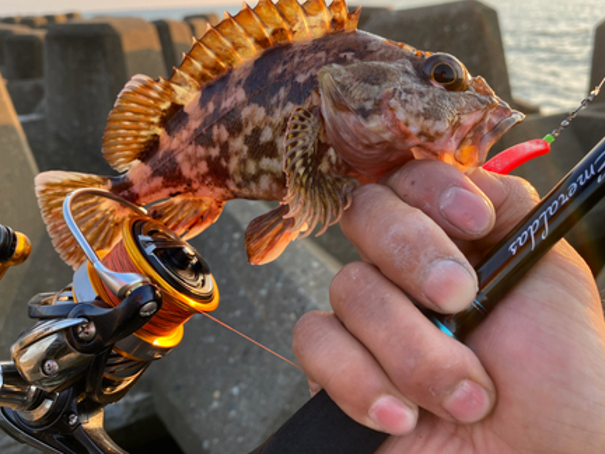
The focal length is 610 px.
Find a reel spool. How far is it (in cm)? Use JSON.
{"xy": [157, 271], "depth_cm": 18.4}
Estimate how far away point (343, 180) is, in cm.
19.9
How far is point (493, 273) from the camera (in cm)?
16.9
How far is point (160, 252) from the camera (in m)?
0.189
